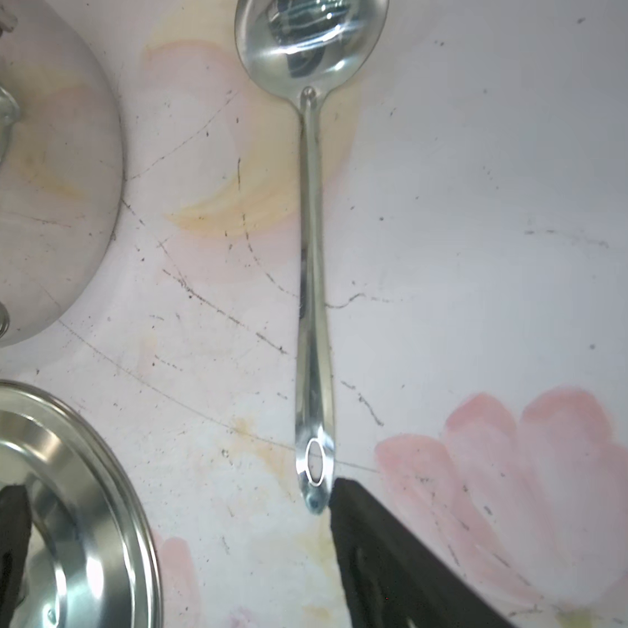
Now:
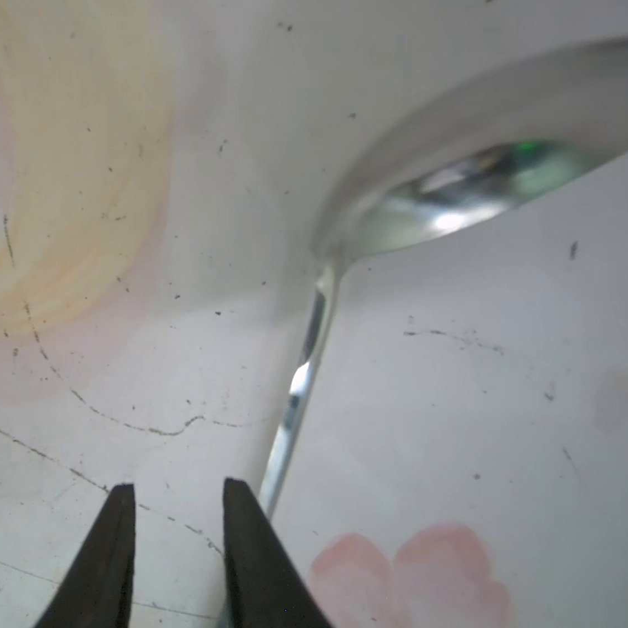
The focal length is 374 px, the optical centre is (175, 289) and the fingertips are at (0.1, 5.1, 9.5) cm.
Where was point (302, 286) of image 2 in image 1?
[448, 199]
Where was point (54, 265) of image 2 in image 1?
[267, 188]
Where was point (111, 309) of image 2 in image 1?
[303, 217]
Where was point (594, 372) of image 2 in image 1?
out of view
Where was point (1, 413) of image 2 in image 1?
[212, 290]
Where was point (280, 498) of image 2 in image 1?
[420, 362]
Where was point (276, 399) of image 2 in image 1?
[421, 283]
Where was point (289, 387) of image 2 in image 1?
[432, 273]
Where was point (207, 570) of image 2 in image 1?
[359, 421]
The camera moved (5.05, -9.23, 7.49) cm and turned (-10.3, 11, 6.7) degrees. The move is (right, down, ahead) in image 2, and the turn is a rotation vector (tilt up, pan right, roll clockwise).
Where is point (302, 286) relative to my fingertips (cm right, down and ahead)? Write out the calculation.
In image 1: (448, 199)
Lens distortion: small
With the camera's turn undone = (448, 199) rotated by (10.3, -11, -6.7) degrees = (349, 112)
Shift in y = 112 - 286 = -174 px
Pixels from centre = 112 - 289 = -177 px
Depth = (focal length * move down - pixels from centre * move ahead) / shift = (374 * (-9.23) - (-177) * 7.49) / (-174) = (-3452.02 - (-1325.73)) / (-174) = -2126.29 / (-174) = 12.2 cm
Right of the camera = (x - centre x) * depth / focal length = (302 - 175) * 12.2 / 374 = 4.1 cm
Down from the camera = (y - centre y) * depth / focal length = (286 - 289) * 12.2 / 374 = -0.1 cm
From the fingertips = (right, down, depth) - fingertips = (4.1, -0.1, 12.2) - (0.1, 5.1, 9.5) = (4.0, -5.2, 2.7) cm
Between the fingers? no
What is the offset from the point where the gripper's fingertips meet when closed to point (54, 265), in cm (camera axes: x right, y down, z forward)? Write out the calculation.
In image 1: (267, 188)
Lens distortion: small
With the camera's turn undone = (267, 188) rotated by (10.3, -11, -6.7) degrees = (180, 109)
Shift in y = 109 - 265 = -156 px
Pixels from centre = 109 - 289 = -180 px
Depth = (focal length * move down - pixels from centre * move ahead) / shift = (374 * (-9.23) - (-180) * 7.49) / (-156) = (-3452.02 - (-1348.2)) / (-156) = -2103.82 / (-156) = 13.5 cm
Right of the camera = (x - centre x) * depth / focal length = (54 - 175) * 13.5 / 374 = -4.4 cm
Down from the camera = (y - centre y) * depth / focal length = (265 - 289) * 13.5 / 374 = -0.9 cm
From the fingertips = (right, down, depth) - fingertips = (-4.4, -0.9, 13.5) - (0.1, 5.1, 9.5) = (-4.5, -6.0, 4.0) cm
Between the fingers? no
